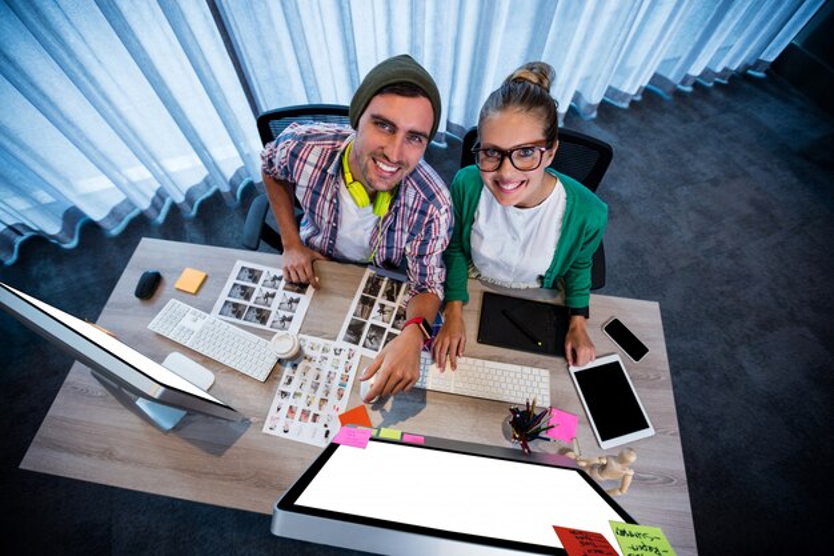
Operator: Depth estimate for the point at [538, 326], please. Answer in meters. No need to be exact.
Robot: 1.18 m
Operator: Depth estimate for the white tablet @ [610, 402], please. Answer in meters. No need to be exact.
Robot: 1.08 m
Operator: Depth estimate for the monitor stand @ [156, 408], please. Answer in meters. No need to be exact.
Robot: 1.04 m
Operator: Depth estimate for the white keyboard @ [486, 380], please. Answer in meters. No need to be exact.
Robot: 1.10 m
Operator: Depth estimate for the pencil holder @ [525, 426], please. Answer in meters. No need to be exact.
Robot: 1.00 m
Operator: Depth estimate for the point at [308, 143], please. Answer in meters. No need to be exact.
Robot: 1.18 m
